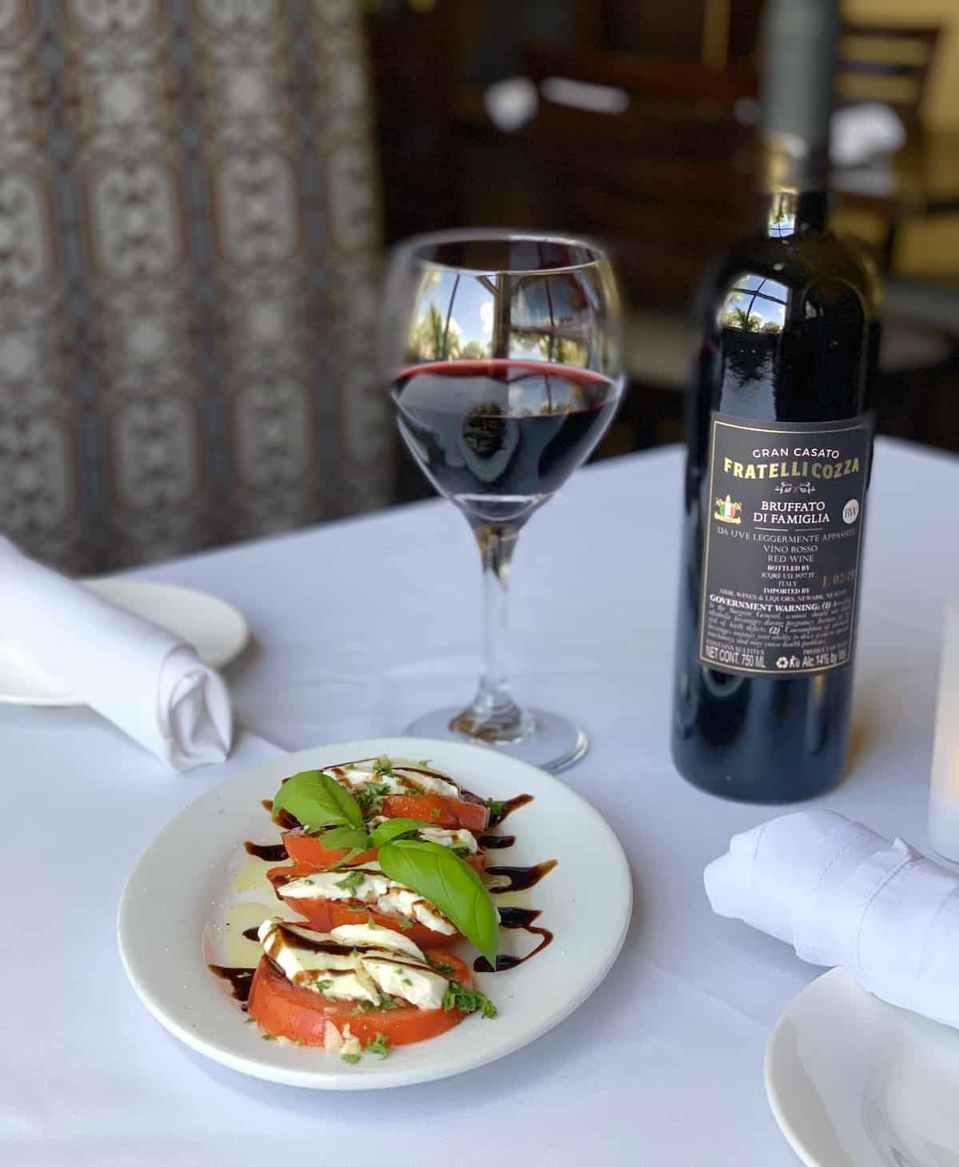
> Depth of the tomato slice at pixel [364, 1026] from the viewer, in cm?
Its depth is about 67.7 cm.
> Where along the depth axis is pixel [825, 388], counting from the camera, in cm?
It's 80.2 cm away.
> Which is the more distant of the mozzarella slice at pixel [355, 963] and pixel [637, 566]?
Pixel [637, 566] is the farther one.
